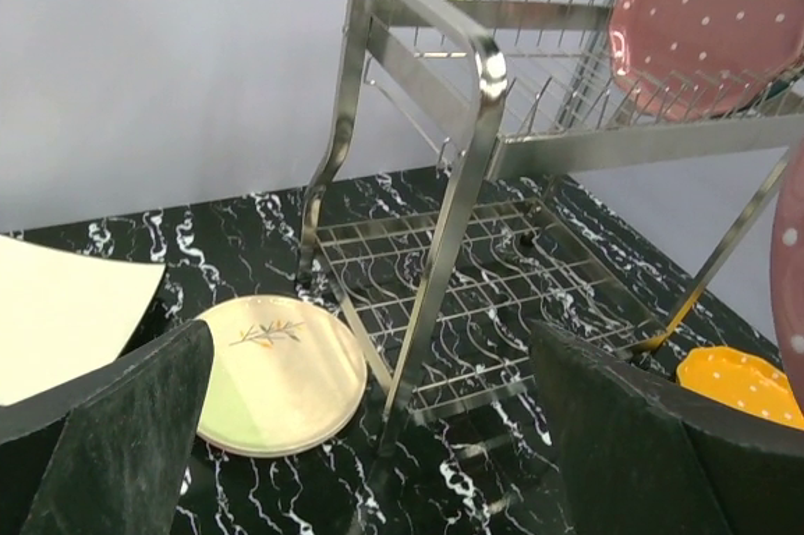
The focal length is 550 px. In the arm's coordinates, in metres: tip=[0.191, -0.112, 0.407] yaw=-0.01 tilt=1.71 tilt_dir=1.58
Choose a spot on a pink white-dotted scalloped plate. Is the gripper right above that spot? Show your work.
Pink white-dotted scalloped plate: pixel (800, 222)
Where the gripper would land: below the picture
Error right in the picture ≈ 0.154 m
Error up in the picture ≈ 0.060 m
Picture right, in the arm's axes = (cos(yaw), sin(yaw)) = (cos(-0.01), sin(-0.01)) = (1.000, -0.010)
Picture up, in the arm's axes = (-sin(yaw), cos(yaw)) = (0.010, 1.000)
Move = error right × picture right + error up × picture up = 0.154 × (1.000, -0.010) + 0.060 × (0.010, 1.000) = (0.155, 0.058) m
Target = tip + move = (0.191, -0.112) + (0.155, 0.058) = (0.346, -0.054) m
Length of the move = √(0.155² + 0.058²) = 0.165 m
Lined up (within 0.02 m)? 0.165 ≥ 0.02, so no
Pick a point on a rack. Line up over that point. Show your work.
Rack: pixel (493, 63)
Where the gripper would land: below the picture
Error right in the picture ≈ 0.064 m
Error up in the picture ≈ 0.205 m
Picture right, in the arm's axes = (cos(yaw), sin(yaw)) = (cos(-0.01), sin(-0.01)) = (1.000, -0.010)
Picture up, in the arm's axes = (-sin(yaw), cos(yaw)) = (0.010, 1.000)
Move = error right × picture right + error up × picture up = 0.064 × (1.000, -0.010) + 0.205 × (0.010, 1.000) = (0.066, 0.204) m
Target = tip + move = (0.191, -0.112) + (0.066, 0.204) = (0.257, 0.092) m
Length of the move = √(0.066² + 0.204²) = 0.214 m
Lined up to begin with (within 0.02 m)? 0.214 ≥ 0.02, so no
